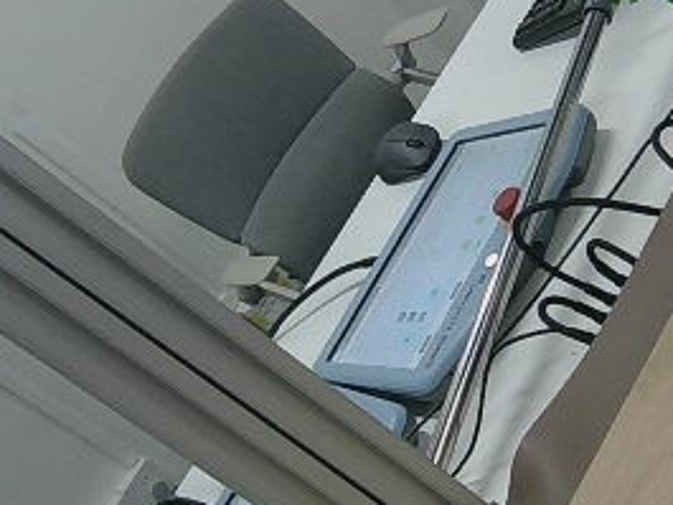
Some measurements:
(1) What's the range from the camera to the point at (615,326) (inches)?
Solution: 24.9
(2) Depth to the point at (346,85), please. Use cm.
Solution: 215.3
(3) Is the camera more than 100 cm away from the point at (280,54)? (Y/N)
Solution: Y
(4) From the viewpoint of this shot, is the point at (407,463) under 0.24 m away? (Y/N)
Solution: N
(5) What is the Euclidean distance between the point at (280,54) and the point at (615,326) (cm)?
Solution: 156.2
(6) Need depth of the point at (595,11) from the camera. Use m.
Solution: 0.960
